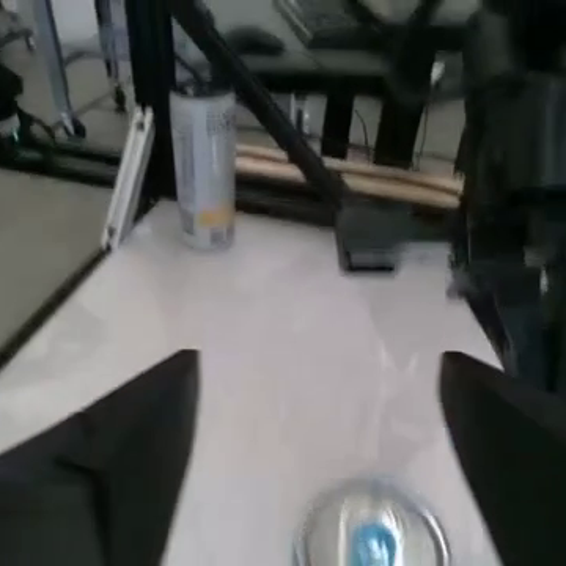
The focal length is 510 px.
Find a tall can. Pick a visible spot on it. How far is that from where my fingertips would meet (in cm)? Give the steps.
Where the fingertips would meet: pixel (325, 373), depth ≈ 10.9 cm
Tall can: pixel (203, 131), depth ≈ 45.7 cm
Forward = object depth - fingertip depth = 45.7 - 10.9 = 34.8 cm
Right of the fingertips ≈ -7.6 cm
Down from the fingertips ≈ -15.8 cm
Total distance = sqrt(forward^2 + right^2 + down^2) = sqrt(34.8^2 + (-7.6)^2 + (-15.8)^2) = 39.0 cm
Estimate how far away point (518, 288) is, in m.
0.221
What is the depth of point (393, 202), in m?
0.597
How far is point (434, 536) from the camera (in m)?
0.307
